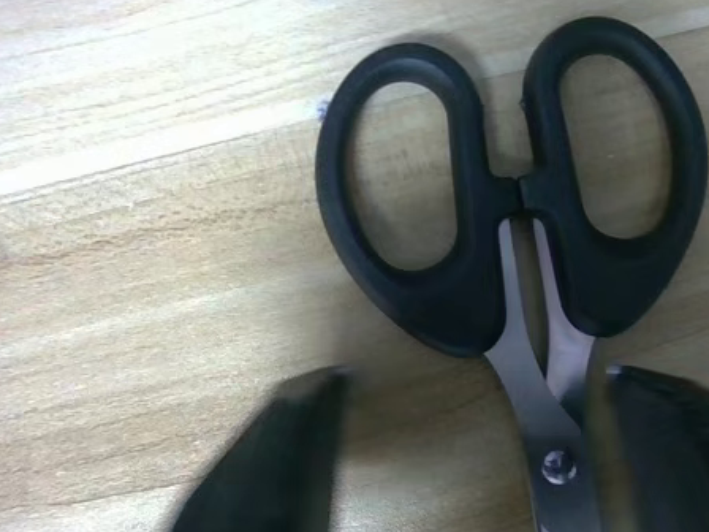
1. Does the handle at column 610, row 277 measure less than 7 cm from side to side?
[A] Yes [B] No
A
2. How big is the handle at column 610, row 277 along its longest side?
[A] 0.8 cm [B] 1.5 cm [C] 2.9 cm [D] 5.5 cm
D
3. What is the distance between the camera and the scissors?
[A] 6.4 cm [B] 10.7 cm
B
4. Quick one: depth of the handle at column 610, row 277?
[A] 10.6 cm [B] 6.4 cm
A
